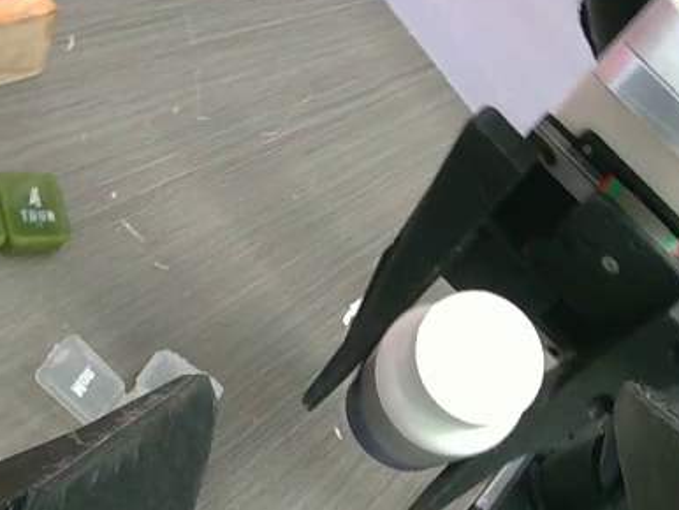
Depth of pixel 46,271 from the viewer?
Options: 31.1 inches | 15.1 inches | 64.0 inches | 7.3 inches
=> 15.1 inches
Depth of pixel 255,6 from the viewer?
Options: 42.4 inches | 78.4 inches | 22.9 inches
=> 22.9 inches
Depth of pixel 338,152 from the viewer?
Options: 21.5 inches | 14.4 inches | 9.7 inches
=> 21.5 inches
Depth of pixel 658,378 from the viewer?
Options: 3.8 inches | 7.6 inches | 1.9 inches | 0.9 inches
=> 7.6 inches
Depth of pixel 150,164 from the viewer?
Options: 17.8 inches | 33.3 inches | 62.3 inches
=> 17.8 inches
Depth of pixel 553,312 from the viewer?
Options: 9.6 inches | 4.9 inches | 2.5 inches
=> 9.6 inches
